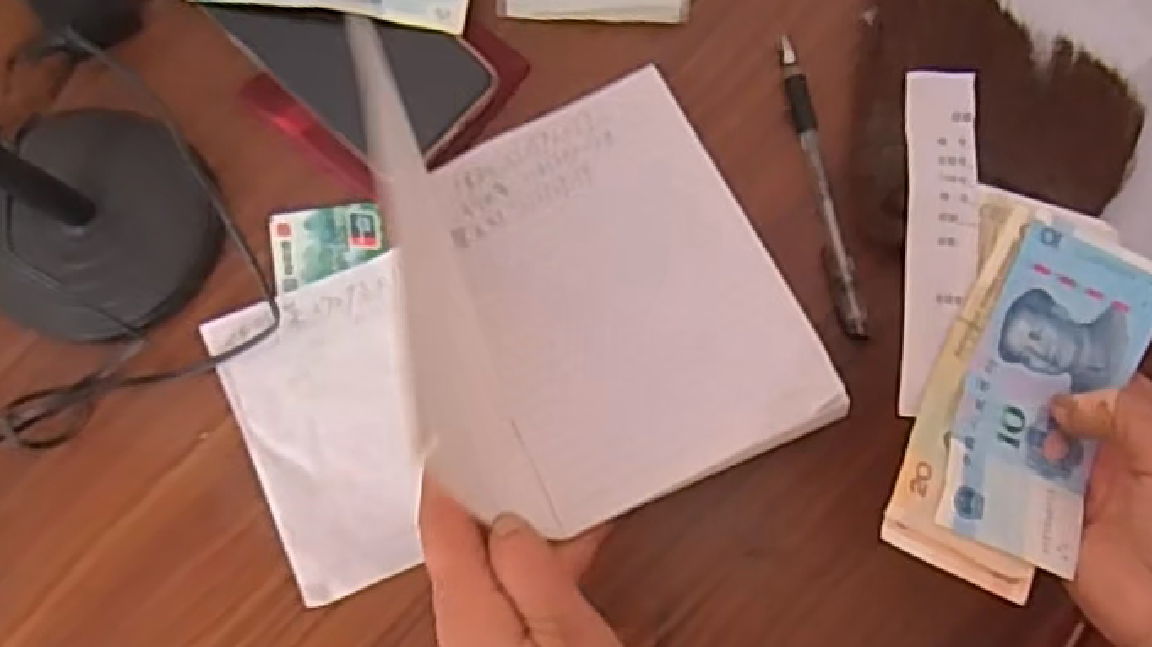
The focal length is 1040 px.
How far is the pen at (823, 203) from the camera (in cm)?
52.2
